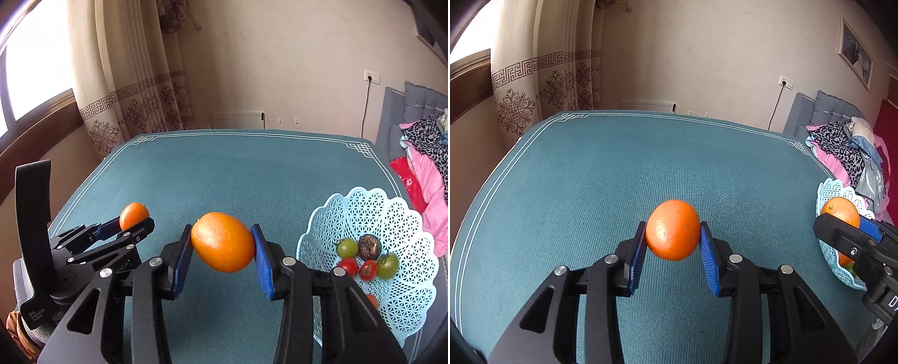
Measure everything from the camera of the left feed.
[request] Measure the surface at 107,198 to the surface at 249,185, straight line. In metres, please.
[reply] ~0.294 metres
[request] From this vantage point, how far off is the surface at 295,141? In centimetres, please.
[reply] Close to 38.5 centimetres.
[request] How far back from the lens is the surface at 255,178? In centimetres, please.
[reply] 30.6 centimetres from the camera.
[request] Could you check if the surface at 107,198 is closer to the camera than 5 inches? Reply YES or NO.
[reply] NO
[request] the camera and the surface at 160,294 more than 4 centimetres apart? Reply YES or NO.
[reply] YES
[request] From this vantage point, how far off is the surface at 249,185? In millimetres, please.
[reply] 292 millimetres.
